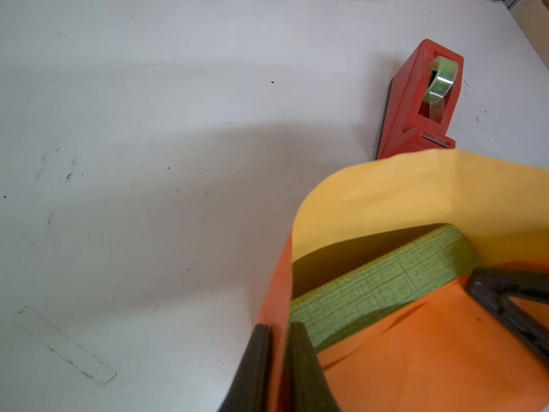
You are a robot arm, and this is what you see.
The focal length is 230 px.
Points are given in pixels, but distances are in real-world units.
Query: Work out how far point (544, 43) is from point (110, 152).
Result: 0.836 m
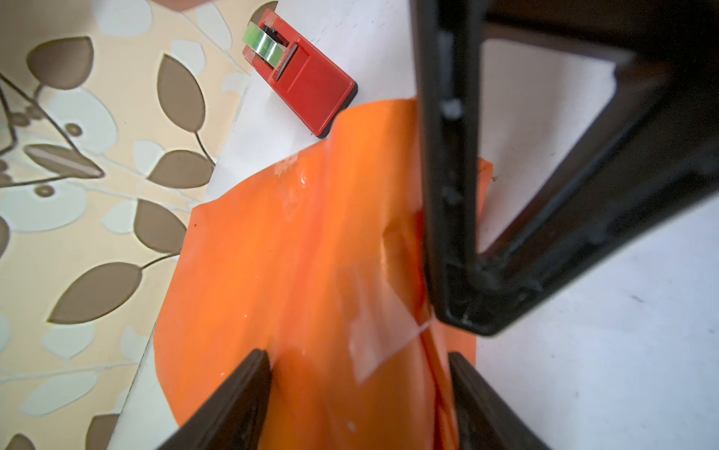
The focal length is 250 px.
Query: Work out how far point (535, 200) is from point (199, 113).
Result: 0.568 m
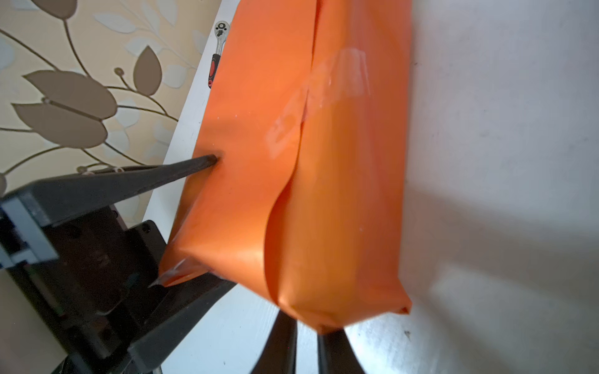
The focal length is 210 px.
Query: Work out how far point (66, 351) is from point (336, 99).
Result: 0.176 m
